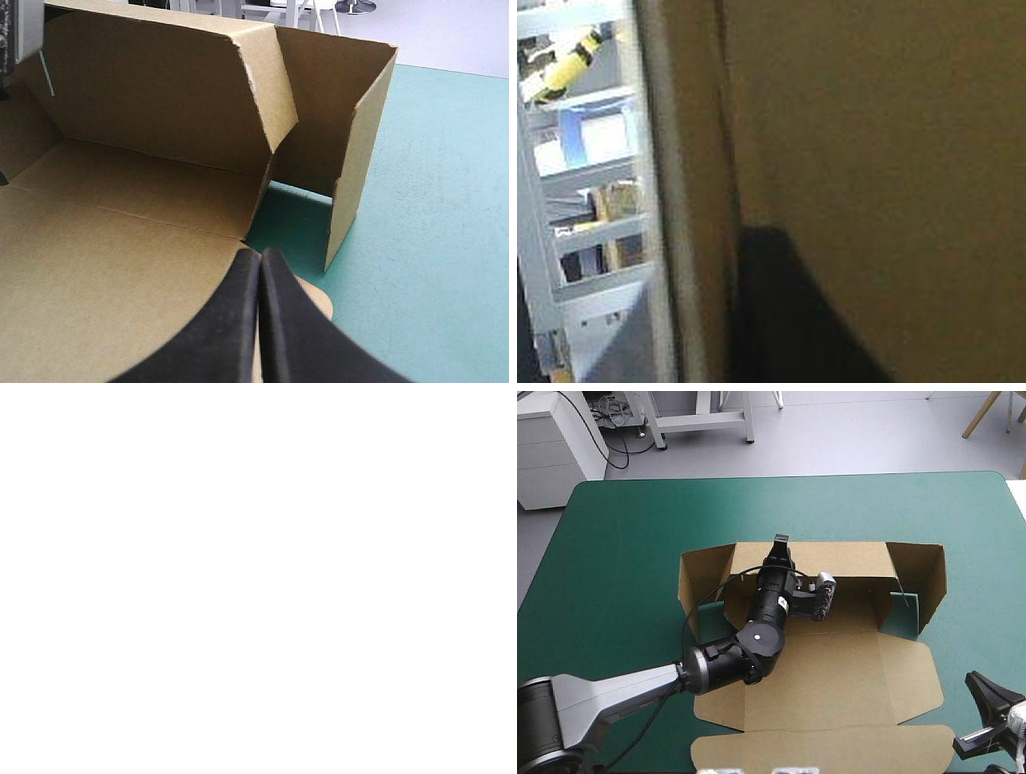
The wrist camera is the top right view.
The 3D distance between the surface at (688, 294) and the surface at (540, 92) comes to 3.336 meters.
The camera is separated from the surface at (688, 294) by 0.097 meters.
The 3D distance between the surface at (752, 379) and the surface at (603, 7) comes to 1.654 meters.
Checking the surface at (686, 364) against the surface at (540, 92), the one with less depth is the surface at (686, 364).
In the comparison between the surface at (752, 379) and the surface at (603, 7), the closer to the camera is the surface at (752, 379).
